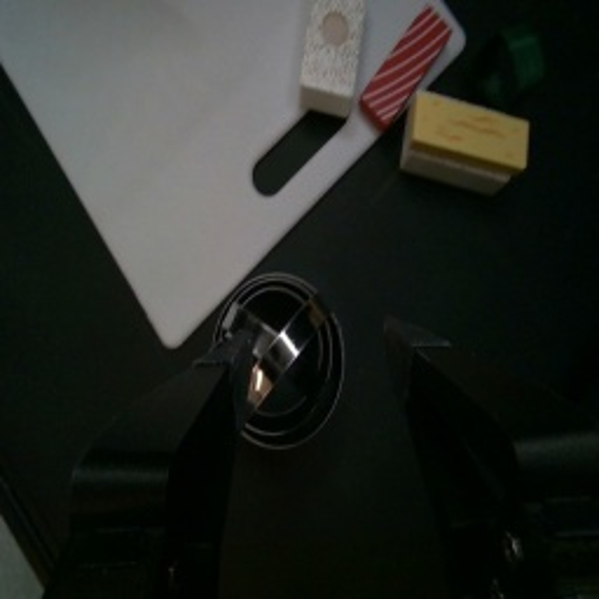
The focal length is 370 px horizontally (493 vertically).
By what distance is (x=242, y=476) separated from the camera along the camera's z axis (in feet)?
0.985

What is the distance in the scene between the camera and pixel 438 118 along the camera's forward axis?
29.3 cm

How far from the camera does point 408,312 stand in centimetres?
31.7

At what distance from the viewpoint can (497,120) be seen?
11.67 inches

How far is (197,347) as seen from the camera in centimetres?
30.7

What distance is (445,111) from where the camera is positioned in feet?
0.968

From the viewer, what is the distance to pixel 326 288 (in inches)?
12.41
